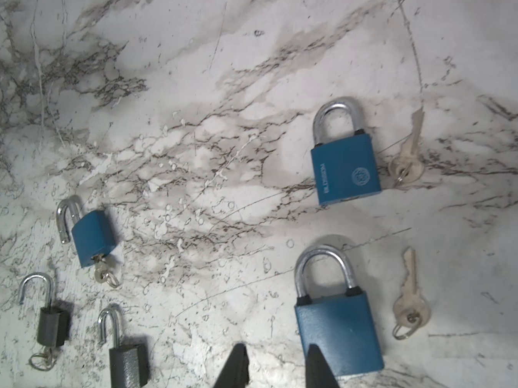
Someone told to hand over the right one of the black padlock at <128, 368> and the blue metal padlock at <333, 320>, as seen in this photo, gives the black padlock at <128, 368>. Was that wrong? yes
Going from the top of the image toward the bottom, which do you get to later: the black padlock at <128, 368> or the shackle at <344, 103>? the black padlock
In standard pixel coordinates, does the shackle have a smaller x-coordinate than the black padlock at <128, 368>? no
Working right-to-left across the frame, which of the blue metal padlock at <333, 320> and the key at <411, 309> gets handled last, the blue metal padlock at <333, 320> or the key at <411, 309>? the blue metal padlock
